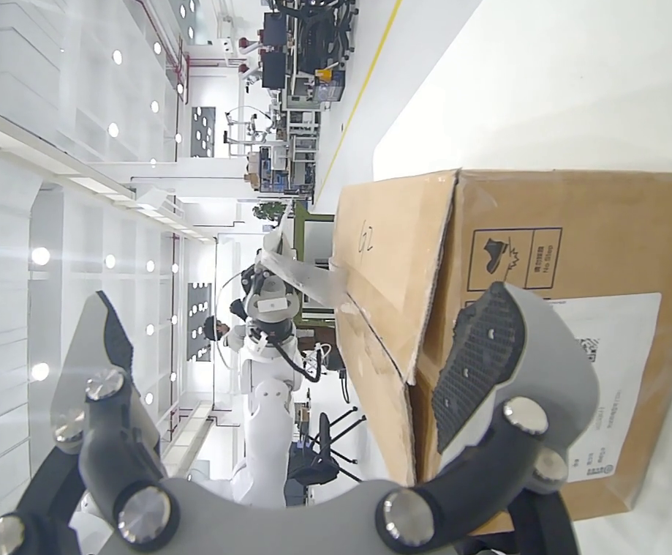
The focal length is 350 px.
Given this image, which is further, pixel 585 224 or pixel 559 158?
pixel 559 158

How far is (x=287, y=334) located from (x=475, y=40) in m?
0.457

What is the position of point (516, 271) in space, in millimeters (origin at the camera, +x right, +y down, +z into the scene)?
(101, -4, 207)

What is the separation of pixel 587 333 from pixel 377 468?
286.9 centimetres

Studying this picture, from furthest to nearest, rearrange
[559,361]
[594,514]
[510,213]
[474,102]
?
1. [474,102]
2. [594,514]
3. [510,213]
4. [559,361]

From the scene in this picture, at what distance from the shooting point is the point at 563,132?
0.312 metres

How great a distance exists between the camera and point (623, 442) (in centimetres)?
24.1

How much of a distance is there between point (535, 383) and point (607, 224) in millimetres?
181

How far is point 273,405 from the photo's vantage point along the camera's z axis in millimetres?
522

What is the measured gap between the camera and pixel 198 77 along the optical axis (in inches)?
244.57

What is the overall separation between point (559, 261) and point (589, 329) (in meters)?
0.048

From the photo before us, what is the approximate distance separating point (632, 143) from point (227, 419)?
23.076ft

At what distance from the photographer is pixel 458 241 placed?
0.202 m

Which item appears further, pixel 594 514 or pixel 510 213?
pixel 594 514

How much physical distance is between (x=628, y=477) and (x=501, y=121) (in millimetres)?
348

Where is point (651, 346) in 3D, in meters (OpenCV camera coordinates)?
(0.195, 0.043, 0.223)

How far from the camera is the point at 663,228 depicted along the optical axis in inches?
8.13

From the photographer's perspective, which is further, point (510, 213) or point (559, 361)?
point (510, 213)

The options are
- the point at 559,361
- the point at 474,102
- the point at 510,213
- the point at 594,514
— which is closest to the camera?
the point at 559,361

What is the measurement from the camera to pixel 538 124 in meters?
0.342

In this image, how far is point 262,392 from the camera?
522 mm

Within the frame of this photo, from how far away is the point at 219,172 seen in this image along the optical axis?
19.534 feet

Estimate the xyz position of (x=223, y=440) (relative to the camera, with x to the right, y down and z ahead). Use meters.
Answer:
(-2.117, 3.025, 6.231)
